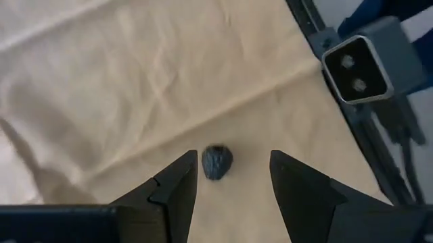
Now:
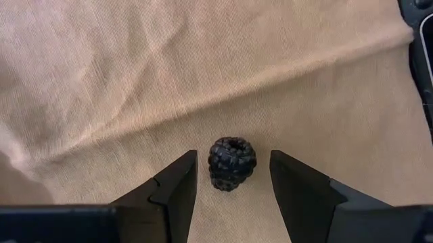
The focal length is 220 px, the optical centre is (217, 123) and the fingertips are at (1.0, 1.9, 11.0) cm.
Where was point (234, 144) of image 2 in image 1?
[216, 148]
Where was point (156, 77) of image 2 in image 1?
[161, 112]
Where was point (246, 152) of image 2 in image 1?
[225, 152]
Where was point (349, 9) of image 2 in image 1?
[279, 53]
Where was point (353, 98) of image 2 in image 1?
[292, 109]
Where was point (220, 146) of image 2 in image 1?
[207, 150]
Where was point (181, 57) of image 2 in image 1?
[176, 97]
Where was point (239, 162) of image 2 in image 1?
[220, 158]
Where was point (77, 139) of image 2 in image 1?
[113, 159]
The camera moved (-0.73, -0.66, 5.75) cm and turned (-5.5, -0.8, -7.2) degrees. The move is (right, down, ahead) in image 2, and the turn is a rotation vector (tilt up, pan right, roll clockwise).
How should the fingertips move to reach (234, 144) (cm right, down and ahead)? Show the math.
Same point in image 1: (216, 148)
Lens distortion: small
Without the rotation = (216, 148) rotated by (5.5, 0.8, 7.2) degrees = (217, 127)
Shift in x = 217 - 234 = -17 px
Pixels from centre = 217 - 217 = 0 px
Depth = (focal length * move right - pixels from centre * move ahead) / shift = (220 * (-0.73) - 0 * 5.75) / (-17) = (-160.6 - 0) / (-17) = -160.6 / (-17) = 9.4 cm
Right of the camera = (x - centre x) * depth / focal length = (234 - 217) * 9.4 / 220 = 0.7 cm
Down from the camera = (y - centre y) * depth / focal length = (144 - 123) * 9.4 / 220 = 0.9 cm
From the fingertips = (right, down, depth) - fingertips = (0.7, 0.9, 9.4) - (1.0, 1.9, 11.0) = (-0.3, -1.0, -1.6) cm
Between the fingers? maybe
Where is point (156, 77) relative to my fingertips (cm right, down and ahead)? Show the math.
Same point in image 1: (161, 112)
Lens distortion: small
Without the rotation = (161, 112) rotated by (5.5, 0.8, 7.2) degrees = (167, 84)
Shift in x = 167 - 156 = 11 px
Pixels from centre = 167 - 217 = -50 px
Depth = (focal length * move right - pixels from centre * move ahead) / shift = (220 * (-0.73) - (-50) * 5.75) / 11 = (-160.6 - (-287.5)) / 11 = 126.9 / 11 = 11.5 cm
Right of the camera = (x - centre x) * depth / focal length = (156 - 217) * 11.5 / 220 = -3.2 cm
Down from the camera = (y - centre y) * depth / focal length = (77 - 123) * 11.5 / 220 = -2.4 cm
From the fingertips = (right, down, depth) - fingertips = (-3.2, -2.4, 11.5) - (1.0, 1.9, 11.0) = (-4.2, -4.3, 0.5) cm
Between the fingers? no
